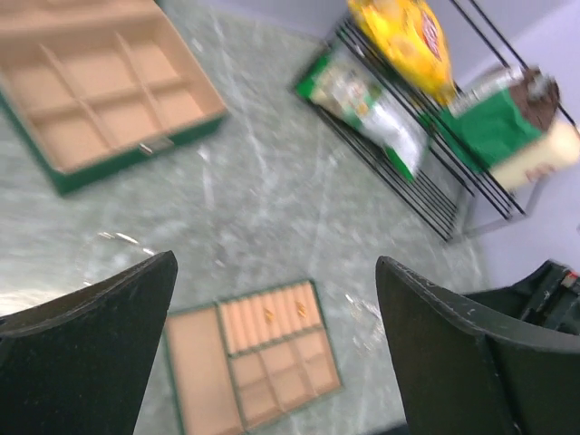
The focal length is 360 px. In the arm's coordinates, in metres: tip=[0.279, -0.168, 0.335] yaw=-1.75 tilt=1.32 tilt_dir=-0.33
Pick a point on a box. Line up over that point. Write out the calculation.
Box: at (105, 88)
Where the gripper would land: (147, 327)
Error right in the image ≈ -0.102 m
Error up in the image ≈ 0.304 m
Image right, in the arm's axes = (cos(yaw), sin(yaw)) = (cos(-1.75), sin(-1.75)) = (-0.178, -0.984)
Image up, in the arm's axes = (-sin(yaw), cos(yaw)) = (0.984, -0.178)
Move = error right * image right + error up * image up = -0.102 * (-0.178, -0.984) + 0.304 * (0.984, -0.178) = (0.317, 0.046) m
Goal = tip + move = (0.279, -0.168) + (0.317, 0.046) = (0.596, -0.122) m
Length of the move = sqrt(0.317^2 + 0.046^2) = 0.320 m
Lined up before moving (within 0.02 m)? 0.320 >= 0.02, so no
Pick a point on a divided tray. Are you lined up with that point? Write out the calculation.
Divided tray: at (252, 357)
Where the gripper would land: (147, 327)
Error right in the image ≈ 0.131 m
Error up in the image ≈ -0.029 m
Image right, in the arm's axes = (cos(yaw), sin(yaw)) = (cos(-1.75), sin(-1.75)) = (-0.178, -0.984)
Image up, in the arm's axes = (-sin(yaw), cos(yaw)) = (0.984, -0.178)
Move = error right * image right + error up * image up = 0.131 * (-0.178, -0.984) + (-0.029) * (0.984, -0.178) = (-0.052, -0.124) m
Goal = tip + move = (0.279, -0.168) + (-0.052, -0.124) = (0.227, -0.292) m
Length of the move = sqrt((-0.052)^2 + (-0.124)^2) = 0.134 m
Lined up (within 0.02 m)? 0.134 >= 0.02, so no
